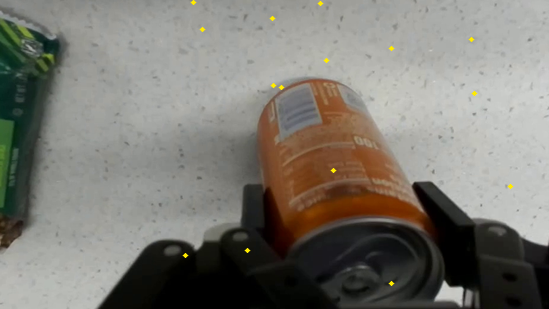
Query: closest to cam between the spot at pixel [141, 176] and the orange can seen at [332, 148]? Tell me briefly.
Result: It looks like the orange can seen at [332, 148] is nearer.
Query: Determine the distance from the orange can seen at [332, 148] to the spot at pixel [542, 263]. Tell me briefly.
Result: Somewhere around 7.0cm.
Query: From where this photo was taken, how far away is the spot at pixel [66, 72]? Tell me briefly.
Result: Approximately 20.5cm.
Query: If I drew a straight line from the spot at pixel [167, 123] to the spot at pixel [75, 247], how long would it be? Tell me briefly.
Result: ~10.4cm
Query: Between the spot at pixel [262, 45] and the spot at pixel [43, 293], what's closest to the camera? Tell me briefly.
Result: It looks like the spot at pixel [262, 45] is nearer.
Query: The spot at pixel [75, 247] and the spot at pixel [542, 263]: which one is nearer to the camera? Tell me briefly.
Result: the spot at pixel [542, 263]
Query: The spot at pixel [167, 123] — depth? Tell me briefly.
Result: About 22.1cm from the camera.
